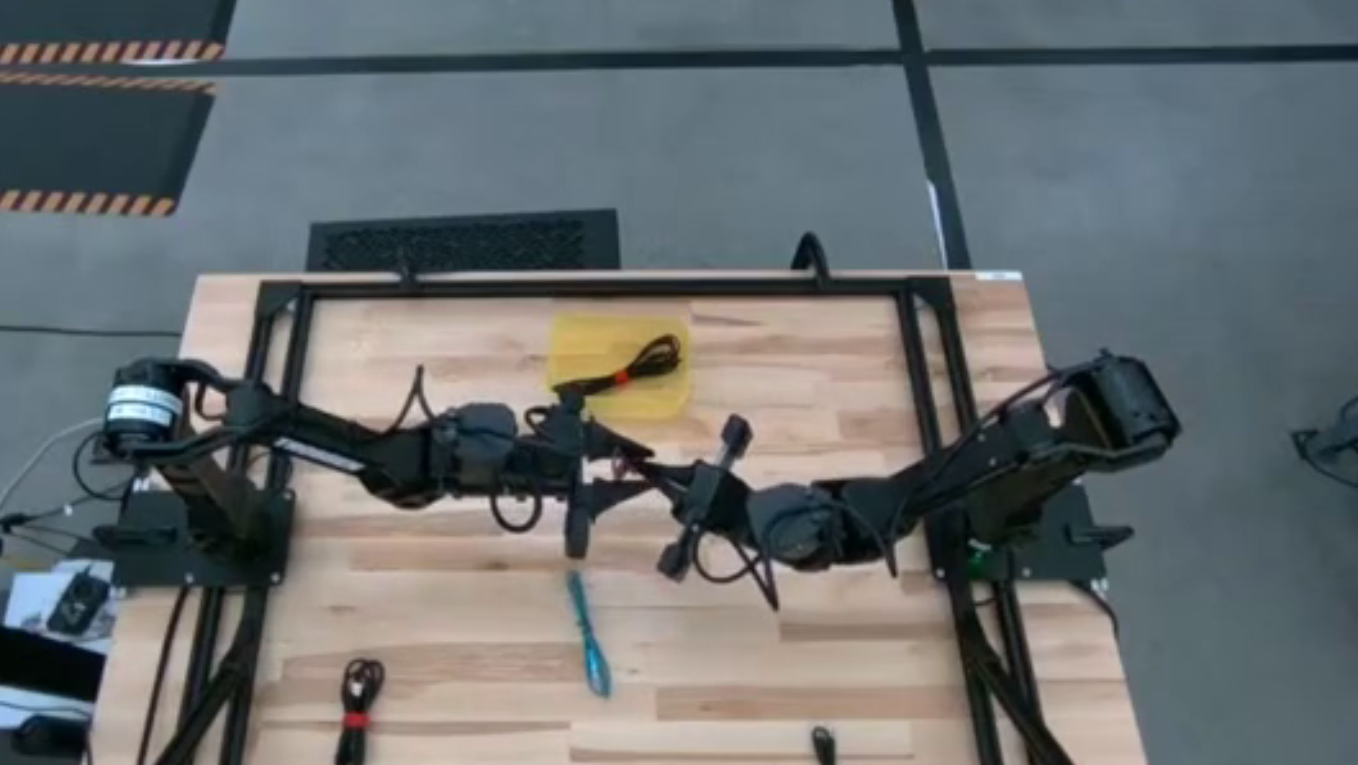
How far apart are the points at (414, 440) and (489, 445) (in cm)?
10.9
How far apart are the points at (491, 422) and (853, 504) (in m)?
0.357
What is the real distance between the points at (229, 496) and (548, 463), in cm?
36.6
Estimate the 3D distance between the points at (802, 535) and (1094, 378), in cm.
27.7
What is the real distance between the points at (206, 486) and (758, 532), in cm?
55.1
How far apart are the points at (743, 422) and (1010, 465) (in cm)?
25.4
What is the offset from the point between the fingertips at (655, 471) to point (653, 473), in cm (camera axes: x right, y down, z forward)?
-0.2, 0.3, 0.9
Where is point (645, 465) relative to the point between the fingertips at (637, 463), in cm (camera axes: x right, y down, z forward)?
0.8, 0.2, -1.1
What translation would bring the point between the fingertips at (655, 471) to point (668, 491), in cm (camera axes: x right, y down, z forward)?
1.3, 2.1, -0.7
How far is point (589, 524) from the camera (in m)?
0.797
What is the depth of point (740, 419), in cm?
84.8
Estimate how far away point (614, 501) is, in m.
0.859
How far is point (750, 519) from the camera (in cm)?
81.6
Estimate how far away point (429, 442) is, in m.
0.835
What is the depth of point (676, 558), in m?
0.824
